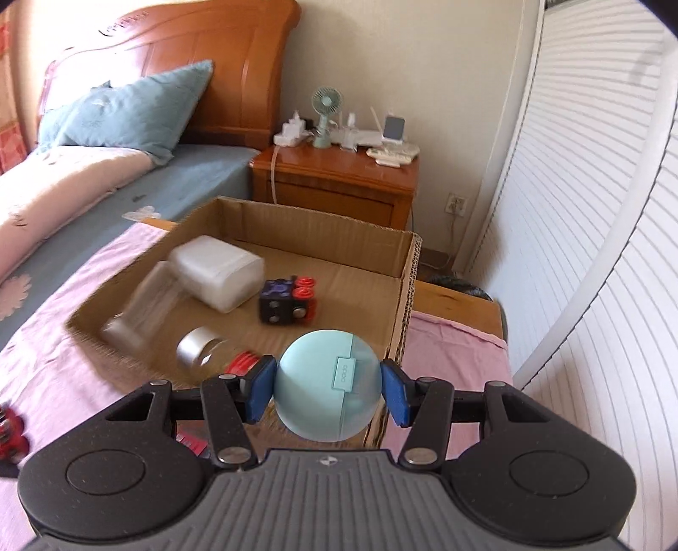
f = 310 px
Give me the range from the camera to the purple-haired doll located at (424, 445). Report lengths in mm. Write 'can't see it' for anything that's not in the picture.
can't see it
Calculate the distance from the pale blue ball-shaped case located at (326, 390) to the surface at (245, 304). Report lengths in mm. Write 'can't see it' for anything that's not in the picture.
About 208 mm, straight-line.
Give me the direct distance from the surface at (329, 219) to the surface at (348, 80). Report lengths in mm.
The distance is about 911 mm.
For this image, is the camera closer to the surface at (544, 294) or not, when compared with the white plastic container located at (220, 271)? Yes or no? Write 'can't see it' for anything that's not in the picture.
No
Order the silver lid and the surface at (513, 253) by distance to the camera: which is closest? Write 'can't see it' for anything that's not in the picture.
The silver lid is nearer.
